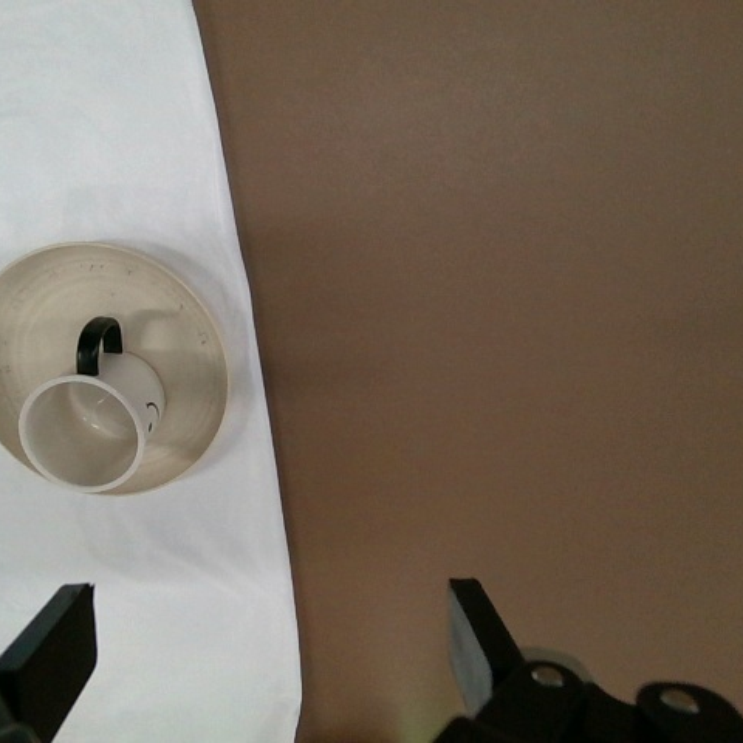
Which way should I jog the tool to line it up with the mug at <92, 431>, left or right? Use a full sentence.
The side of the gripper that the mug at <92, 431> is on is the left.

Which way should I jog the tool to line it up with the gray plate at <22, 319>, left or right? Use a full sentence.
The side of the gripper that the gray plate at <22, 319> is on is the left.

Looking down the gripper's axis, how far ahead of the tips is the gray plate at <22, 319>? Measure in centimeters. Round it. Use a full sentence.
Along the gripper's pointing direction, the gray plate at <22, 319> lies ahead of the fingertips by 36 cm.

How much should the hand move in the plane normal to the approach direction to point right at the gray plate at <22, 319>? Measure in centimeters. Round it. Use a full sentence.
Aligning the claw with the gray plate at <22, 319> in the end effector's frame takes 23 cm left and 7 cm up.

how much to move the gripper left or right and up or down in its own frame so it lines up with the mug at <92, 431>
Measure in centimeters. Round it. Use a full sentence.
In the tool frame, pointing the fingers straight at the mug at <92, 431> calls for a shift of 19 cm left and 4 cm down.

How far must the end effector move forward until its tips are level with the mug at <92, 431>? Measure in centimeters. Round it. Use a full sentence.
The gripper's remaining advance to be level with the mug at <92, 431> is 38 cm.

